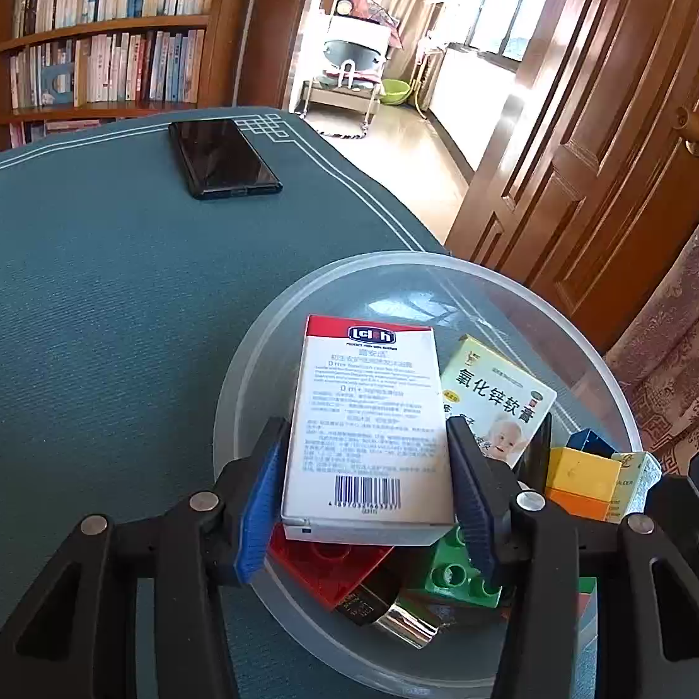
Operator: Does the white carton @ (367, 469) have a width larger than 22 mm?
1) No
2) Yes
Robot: 2)
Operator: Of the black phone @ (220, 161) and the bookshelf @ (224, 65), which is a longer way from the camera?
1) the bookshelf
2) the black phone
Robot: 1)
